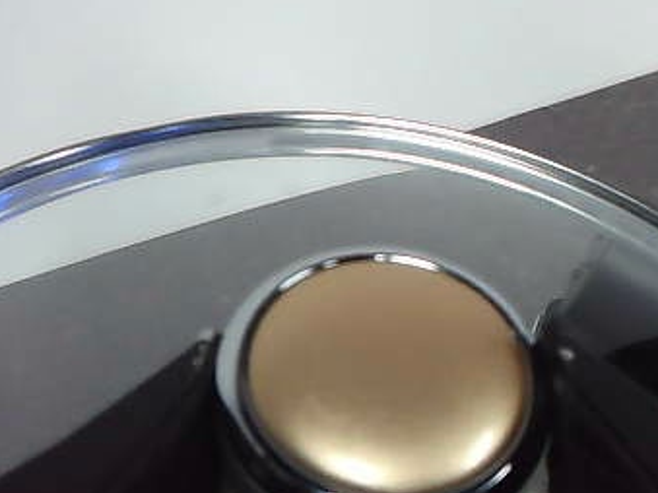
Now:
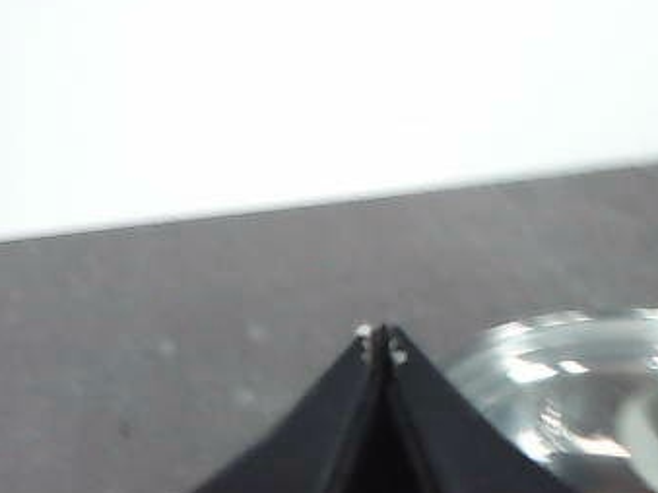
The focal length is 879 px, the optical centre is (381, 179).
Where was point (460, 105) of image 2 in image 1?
[386, 87]
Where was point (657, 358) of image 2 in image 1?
hidden
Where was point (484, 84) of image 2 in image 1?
[403, 64]
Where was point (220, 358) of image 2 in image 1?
hidden
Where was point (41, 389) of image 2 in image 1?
hidden
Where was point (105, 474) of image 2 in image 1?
out of view
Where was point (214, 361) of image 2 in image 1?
hidden
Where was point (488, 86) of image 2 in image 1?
[407, 65]
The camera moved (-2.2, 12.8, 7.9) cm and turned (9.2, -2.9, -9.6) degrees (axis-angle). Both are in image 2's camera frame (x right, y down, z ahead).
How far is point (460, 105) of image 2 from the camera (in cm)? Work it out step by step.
Same point in image 1: (386, 87)
Lens distortion: small
With the camera's turn undone = (386, 87) rotated by (-9.2, 2.9, 9.6) degrees = (434, 234)
Parallax in y = 234 - 105 = 129 px
Pixels from centre = 234 - 179 = 55 px
Depth = (focal length · move down - pixels from centre · move ahead) / parallax = (879 · 12.8 - 55 · 7.9) / 129 = (11251.2 - 434.5) / 129 = 10816.7 / 129 = 83.9 cm
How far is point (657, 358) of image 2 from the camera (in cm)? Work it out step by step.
Same point in image 1: hidden, so can't triangulate
Depth by eye ≈ 41.1 cm
